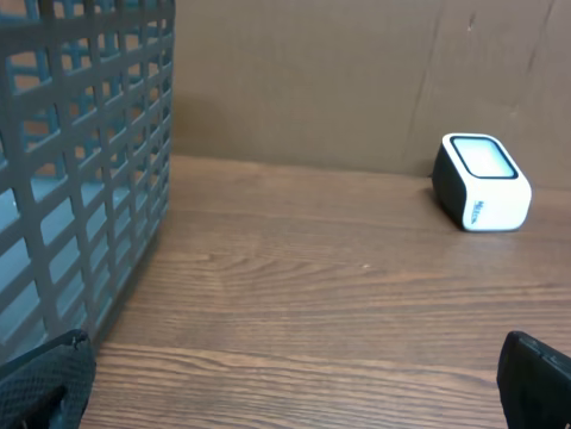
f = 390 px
the surface at <484, 137> / the surface at <164, 335> distance: 475 mm
closer: the surface at <164, 335> or the surface at <484, 137>: the surface at <164, 335>
Euclidean the surface at <250, 124>–the surface at <409, 334>: 401 mm
the surface at <409, 334> camera depth: 327 mm
closer: the surface at <513, 163> or the surface at <22, 280>: the surface at <22, 280>
the surface at <250, 124> camera range: 603 mm
depth of the surface at <68, 231>: 195 mm
Euclidean the surface at <22, 280>–the surface at <68, 231>: 40 mm
